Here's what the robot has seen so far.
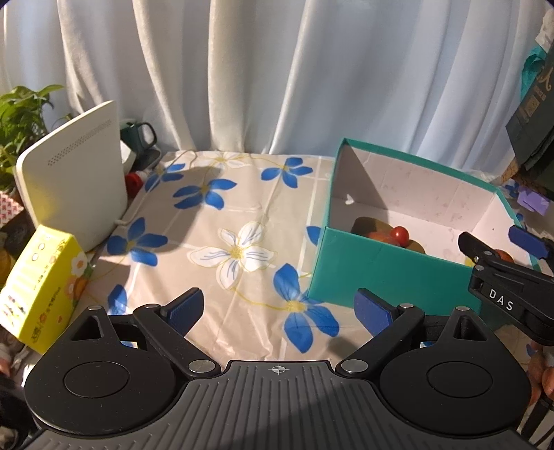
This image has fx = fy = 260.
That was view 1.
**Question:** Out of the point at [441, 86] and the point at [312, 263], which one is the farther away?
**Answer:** The point at [441, 86]

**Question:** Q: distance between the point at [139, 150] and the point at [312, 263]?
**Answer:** 41.4 centimeters

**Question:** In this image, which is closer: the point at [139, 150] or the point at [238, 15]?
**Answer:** The point at [238, 15]

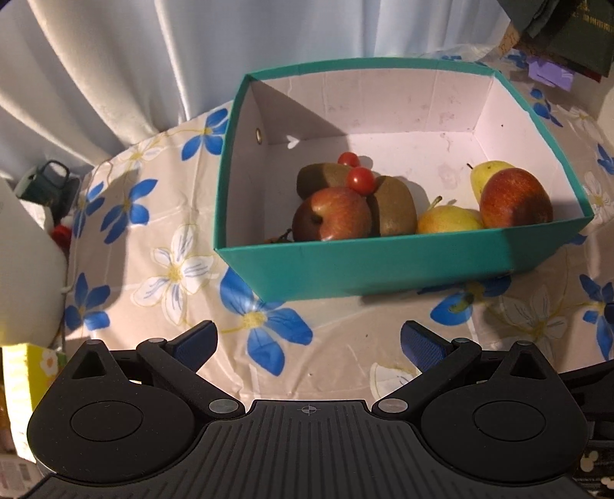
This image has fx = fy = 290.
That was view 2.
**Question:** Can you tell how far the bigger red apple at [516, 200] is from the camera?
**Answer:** 16.6 centimeters

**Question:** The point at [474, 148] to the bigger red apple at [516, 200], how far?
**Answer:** 17.9 centimeters

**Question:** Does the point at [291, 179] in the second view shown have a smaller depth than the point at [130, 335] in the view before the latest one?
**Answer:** No

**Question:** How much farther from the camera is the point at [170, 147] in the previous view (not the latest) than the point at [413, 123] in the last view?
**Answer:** 19.5 centimeters

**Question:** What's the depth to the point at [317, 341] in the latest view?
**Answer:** 23.5 centimeters

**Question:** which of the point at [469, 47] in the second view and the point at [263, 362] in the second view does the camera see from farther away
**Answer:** The point at [469, 47] in the second view

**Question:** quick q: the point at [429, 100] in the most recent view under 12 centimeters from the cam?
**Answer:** No

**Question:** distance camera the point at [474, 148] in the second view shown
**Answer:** 30.5 centimeters

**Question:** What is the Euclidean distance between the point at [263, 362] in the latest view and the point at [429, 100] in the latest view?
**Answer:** 33.1 centimeters

